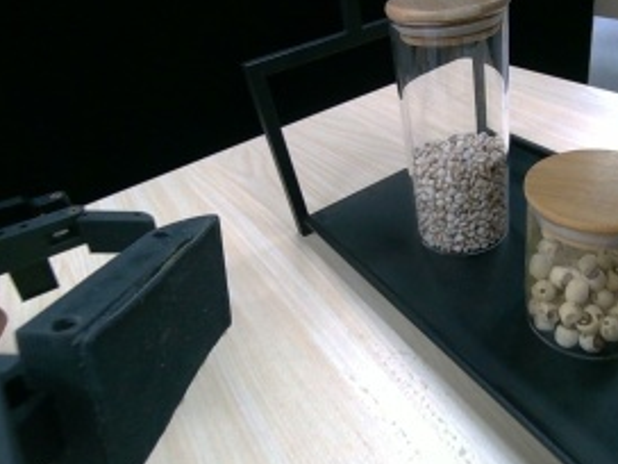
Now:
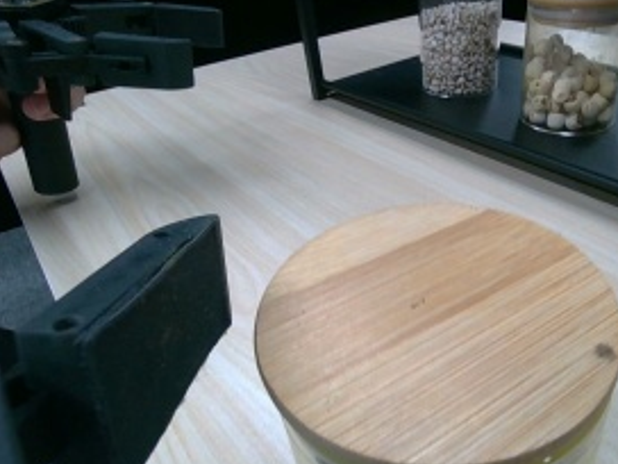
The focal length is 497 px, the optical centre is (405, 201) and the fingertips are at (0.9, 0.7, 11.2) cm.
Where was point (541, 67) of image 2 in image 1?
[549, 262]
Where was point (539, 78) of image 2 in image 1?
[546, 279]
